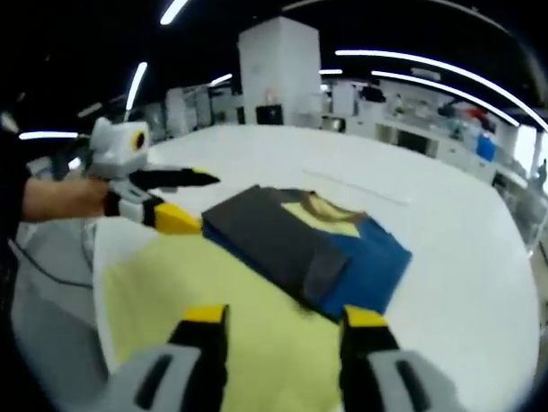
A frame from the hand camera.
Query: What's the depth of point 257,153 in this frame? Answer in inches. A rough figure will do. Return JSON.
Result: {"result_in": 27}
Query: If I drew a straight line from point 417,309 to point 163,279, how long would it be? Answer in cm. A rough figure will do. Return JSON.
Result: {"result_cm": 34}
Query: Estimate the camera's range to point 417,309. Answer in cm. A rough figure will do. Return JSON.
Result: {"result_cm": 15}
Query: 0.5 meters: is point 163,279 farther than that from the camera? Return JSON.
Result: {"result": false}
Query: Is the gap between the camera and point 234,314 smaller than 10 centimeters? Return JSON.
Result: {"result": false}
